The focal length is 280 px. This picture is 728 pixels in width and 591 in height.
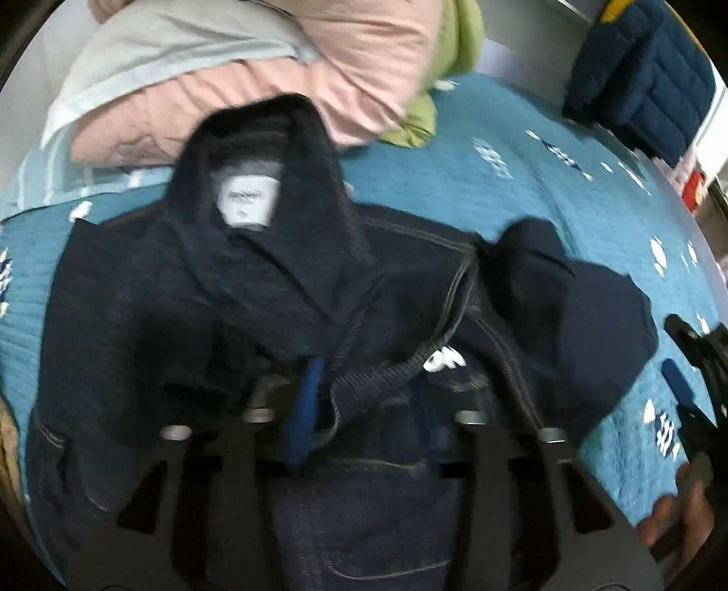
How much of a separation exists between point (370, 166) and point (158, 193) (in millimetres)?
243

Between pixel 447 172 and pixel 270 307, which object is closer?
pixel 270 307

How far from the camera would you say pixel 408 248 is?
0.710 ft

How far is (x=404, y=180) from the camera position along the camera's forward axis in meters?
0.28

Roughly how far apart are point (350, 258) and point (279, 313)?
6.1cm

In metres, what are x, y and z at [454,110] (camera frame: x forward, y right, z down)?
(0.408, 0.164, -0.332)

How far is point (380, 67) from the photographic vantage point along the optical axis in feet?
0.62

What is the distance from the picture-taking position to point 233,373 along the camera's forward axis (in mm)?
150

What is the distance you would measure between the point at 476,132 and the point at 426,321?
374 millimetres

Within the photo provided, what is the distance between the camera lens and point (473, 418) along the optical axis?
0.241 feet

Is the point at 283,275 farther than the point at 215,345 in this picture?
Yes

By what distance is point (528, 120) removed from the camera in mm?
475

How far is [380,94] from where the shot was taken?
205 millimetres

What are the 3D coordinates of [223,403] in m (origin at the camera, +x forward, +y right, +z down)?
(0.141, -0.084, 0.066)

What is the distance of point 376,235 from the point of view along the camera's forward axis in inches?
8.67

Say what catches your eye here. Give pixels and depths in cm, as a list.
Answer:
- dark denim jacket (282, 291): 17.6 cm
- teal quilt (501, 191): 30.4 cm

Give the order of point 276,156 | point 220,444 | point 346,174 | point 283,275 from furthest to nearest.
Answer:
point 346,174 > point 276,156 > point 283,275 > point 220,444

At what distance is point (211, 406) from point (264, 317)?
67mm
